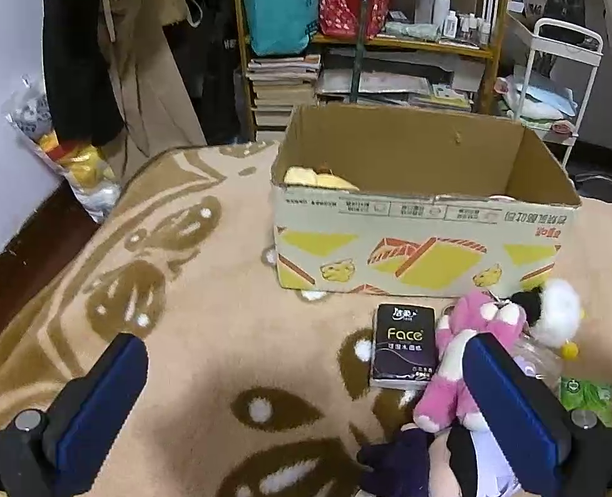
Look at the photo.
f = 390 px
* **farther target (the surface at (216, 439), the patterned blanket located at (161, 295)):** The patterned blanket located at (161, 295)
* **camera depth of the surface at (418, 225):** 27 cm
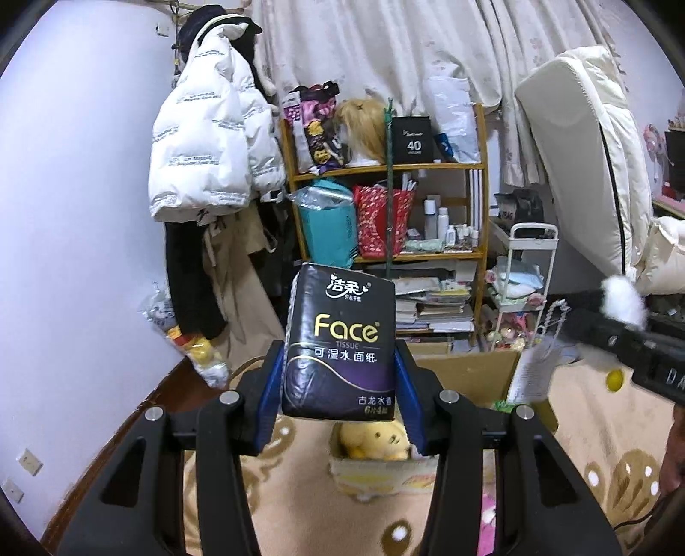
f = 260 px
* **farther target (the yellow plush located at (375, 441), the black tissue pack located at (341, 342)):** The yellow plush
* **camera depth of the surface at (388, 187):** 80 cm
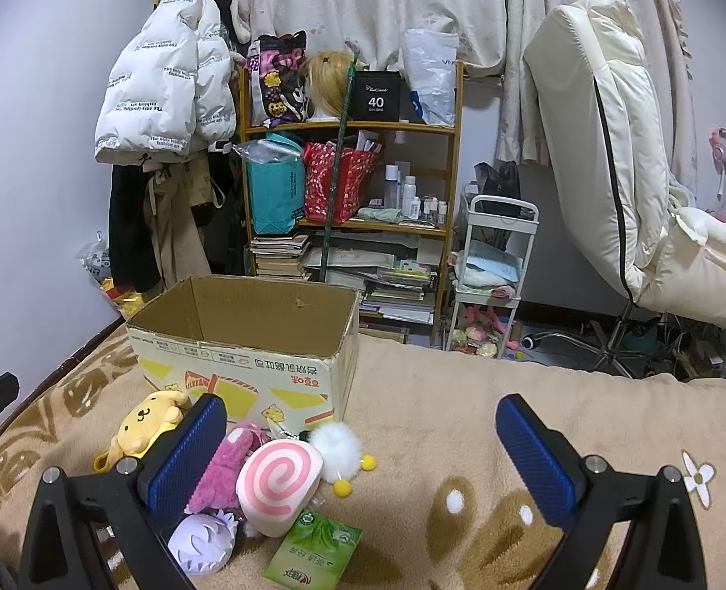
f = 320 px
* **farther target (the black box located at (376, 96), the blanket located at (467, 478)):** The black box
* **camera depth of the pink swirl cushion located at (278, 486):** 20 cm
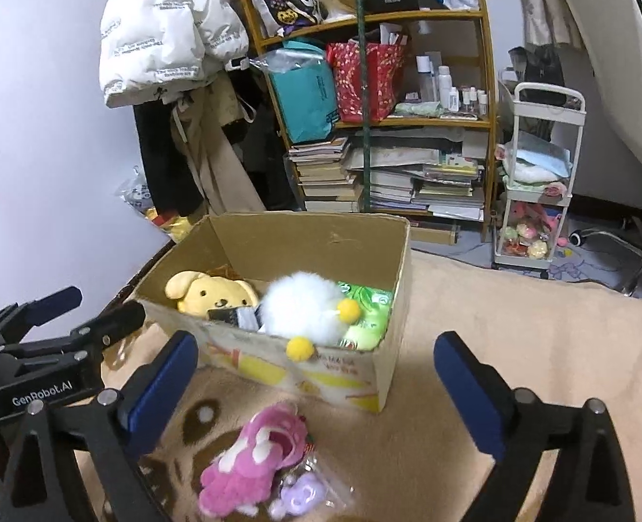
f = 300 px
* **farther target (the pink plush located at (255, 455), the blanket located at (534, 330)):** The blanket
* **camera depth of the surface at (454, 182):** 86 cm
